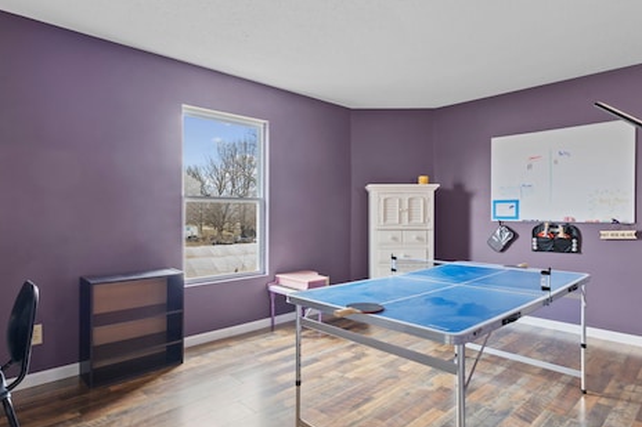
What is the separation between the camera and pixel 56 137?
9.71 ft

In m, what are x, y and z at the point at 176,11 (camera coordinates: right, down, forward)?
(-0.98, -1.37, 2.76)

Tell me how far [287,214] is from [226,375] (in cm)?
193

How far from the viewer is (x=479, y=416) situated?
2460mm

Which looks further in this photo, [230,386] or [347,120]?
[347,120]

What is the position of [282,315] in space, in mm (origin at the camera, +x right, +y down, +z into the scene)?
(-422, 1140, 4488)

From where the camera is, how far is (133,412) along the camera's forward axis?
2.50 metres

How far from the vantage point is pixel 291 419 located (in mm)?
2446

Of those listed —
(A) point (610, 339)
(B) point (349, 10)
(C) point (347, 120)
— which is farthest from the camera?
(C) point (347, 120)

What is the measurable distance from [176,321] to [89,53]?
2.22m

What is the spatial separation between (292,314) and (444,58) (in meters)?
3.06

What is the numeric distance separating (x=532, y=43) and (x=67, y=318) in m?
4.21

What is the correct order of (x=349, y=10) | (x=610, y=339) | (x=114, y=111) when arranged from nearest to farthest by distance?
1. (x=349, y=10)
2. (x=114, y=111)
3. (x=610, y=339)

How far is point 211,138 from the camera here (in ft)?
13.2

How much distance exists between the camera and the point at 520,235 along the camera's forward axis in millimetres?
4517

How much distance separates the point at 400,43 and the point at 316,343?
2744mm

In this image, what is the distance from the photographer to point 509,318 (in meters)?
1.83

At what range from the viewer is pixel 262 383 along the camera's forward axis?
2929 millimetres

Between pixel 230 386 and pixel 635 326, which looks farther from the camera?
pixel 635 326

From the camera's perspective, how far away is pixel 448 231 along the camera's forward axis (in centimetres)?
515

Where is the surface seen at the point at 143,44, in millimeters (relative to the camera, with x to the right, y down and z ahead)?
(-1450, -1376, 3307)

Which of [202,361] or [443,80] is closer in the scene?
[202,361]

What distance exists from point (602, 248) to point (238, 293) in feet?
11.9
